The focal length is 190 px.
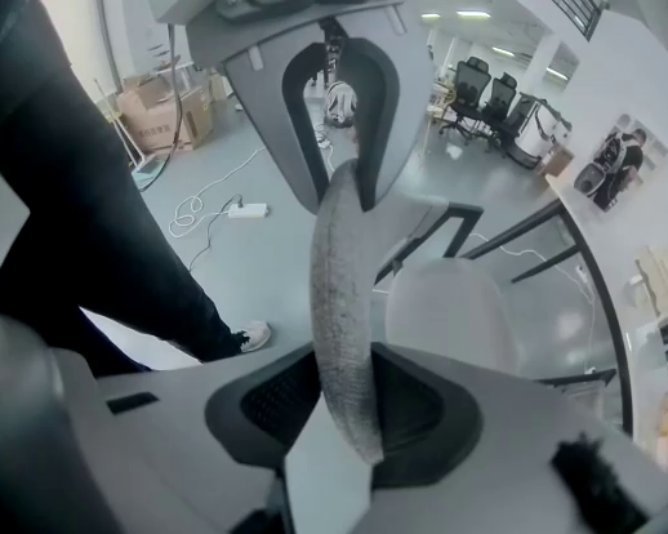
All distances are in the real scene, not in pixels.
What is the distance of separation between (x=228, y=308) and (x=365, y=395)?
92.2 centimetres

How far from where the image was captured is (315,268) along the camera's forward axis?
101mm

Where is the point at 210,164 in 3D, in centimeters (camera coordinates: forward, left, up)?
(130.3, 101.7, 80.2)

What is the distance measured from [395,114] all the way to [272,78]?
2.36 inches

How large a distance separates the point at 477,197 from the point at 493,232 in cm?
44.7

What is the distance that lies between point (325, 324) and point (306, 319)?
0.80 meters

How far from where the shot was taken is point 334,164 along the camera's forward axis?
1.39 meters

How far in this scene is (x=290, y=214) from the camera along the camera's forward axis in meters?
1.11

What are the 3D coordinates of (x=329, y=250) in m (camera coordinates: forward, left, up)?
(0.100, 0.002, 0.008)

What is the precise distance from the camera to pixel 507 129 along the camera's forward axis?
1853 mm

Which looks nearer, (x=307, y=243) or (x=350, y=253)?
(x=350, y=253)

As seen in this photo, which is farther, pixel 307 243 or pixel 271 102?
pixel 307 243

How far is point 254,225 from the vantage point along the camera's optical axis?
1.06 meters

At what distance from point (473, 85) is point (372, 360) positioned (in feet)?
11.48

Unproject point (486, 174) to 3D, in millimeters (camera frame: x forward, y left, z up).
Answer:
(1733, -1817, 1069)

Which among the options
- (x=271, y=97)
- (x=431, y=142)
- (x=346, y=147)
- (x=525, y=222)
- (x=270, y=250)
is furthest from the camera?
(x=431, y=142)

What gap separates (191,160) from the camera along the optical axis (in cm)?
132.5

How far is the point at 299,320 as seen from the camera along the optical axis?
0.85 meters

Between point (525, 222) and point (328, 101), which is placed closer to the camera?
point (525, 222)

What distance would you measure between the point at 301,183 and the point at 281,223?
103.7cm

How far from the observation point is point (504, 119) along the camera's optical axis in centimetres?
183.3

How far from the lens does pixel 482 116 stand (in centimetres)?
181.4

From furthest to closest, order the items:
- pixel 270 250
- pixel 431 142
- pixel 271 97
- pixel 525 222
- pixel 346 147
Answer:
1. pixel 431 142
2. pixel 346 147
3. pixel 270 250
4. pixel 525 222
5. pixel 271 97
